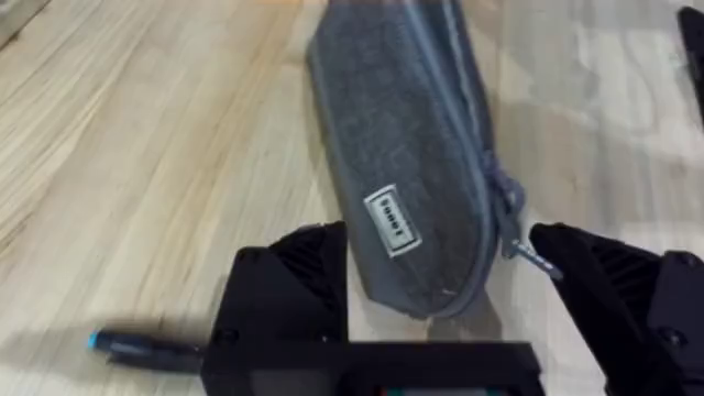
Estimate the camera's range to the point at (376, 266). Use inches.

9

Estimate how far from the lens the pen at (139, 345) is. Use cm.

19

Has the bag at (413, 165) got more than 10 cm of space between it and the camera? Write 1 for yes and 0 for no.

1

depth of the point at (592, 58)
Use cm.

41

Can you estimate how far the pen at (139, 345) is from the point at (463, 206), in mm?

171

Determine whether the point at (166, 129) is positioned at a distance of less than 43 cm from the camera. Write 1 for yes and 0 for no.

1

